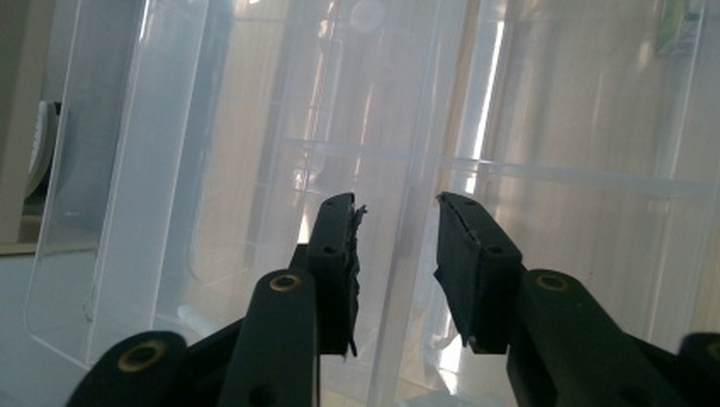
Q: The spot at pixel x=26, y=99 from the spot at pixel x=29, y=56, distance?
Options: 108 cm | 24 cm | 51 cm | 11 cm
A: 11 cm
Q: Estimate the distance from the camera to the spot at pixel x=7, y=80.
Options: 95 cm | 278 cm | 162 cm
A: 95 cm
Q: How far back from the lens is the spot at pixel x=16, y=262?
Options: 38 cm | 99 cm | 62 cm | 159 cm
A: 99 cm
